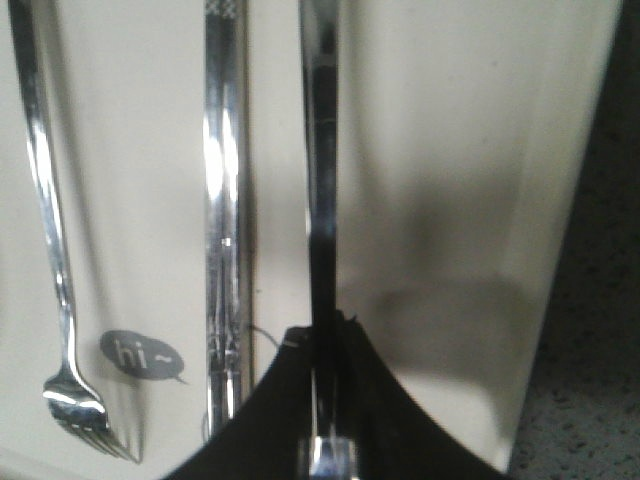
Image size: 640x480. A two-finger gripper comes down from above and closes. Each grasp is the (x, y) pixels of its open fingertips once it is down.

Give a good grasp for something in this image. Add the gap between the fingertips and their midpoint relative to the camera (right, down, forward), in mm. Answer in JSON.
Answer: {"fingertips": [[38, 396], [153, 378]], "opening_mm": 56, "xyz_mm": [-78, 56, 173]}

